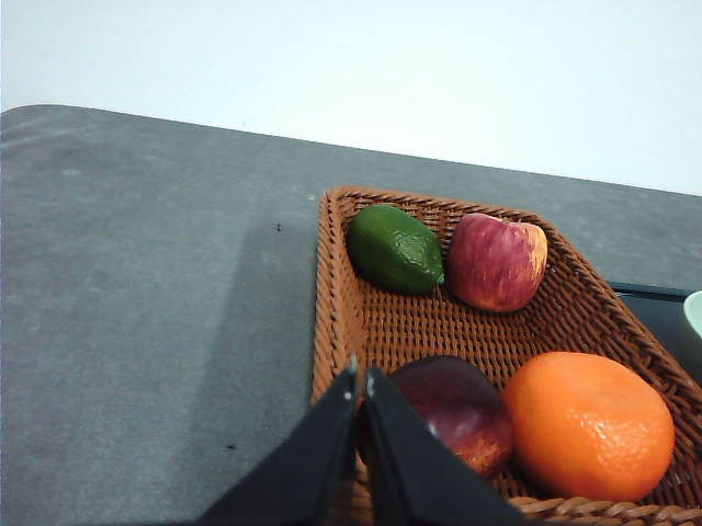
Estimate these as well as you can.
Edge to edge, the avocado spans 58 mm.
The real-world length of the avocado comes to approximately 82 mm.
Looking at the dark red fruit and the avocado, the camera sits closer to the dark red fruit.
